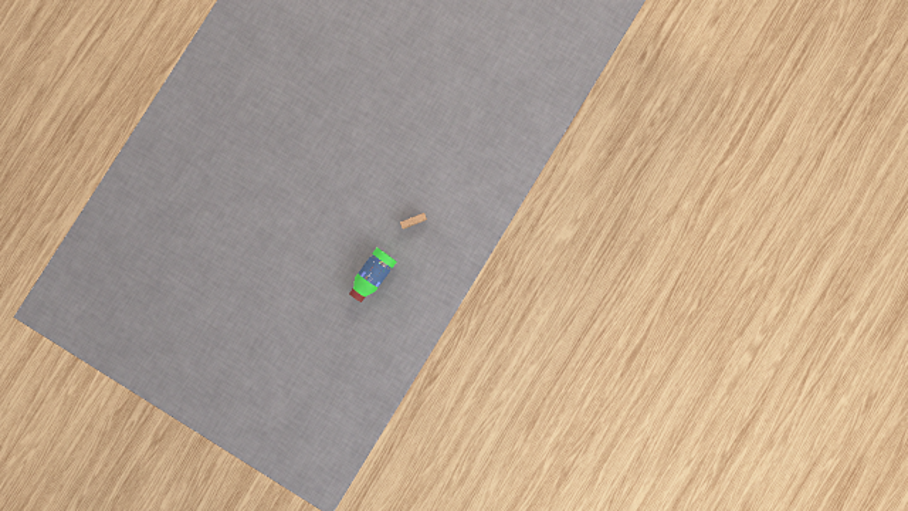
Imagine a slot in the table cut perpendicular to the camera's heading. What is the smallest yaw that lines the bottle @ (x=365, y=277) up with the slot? 54 deg
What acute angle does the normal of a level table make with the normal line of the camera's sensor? 3 deg
